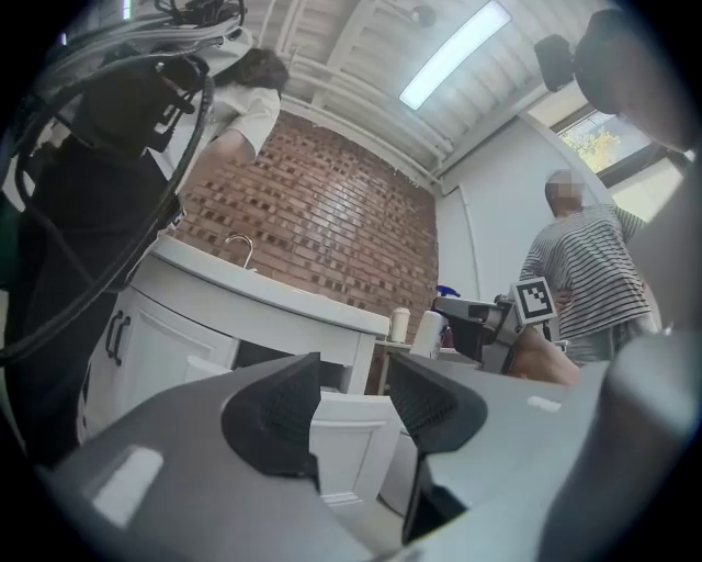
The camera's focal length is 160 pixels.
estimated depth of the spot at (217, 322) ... 28.9 centimetres.
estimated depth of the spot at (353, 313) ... 40.2 centimetres.
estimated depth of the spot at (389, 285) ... 109.6 centimetres.
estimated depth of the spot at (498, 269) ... 89.9 centimetres.
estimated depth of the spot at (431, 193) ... 167.4 centimetres.
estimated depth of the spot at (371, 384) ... 83.0 centimetres.
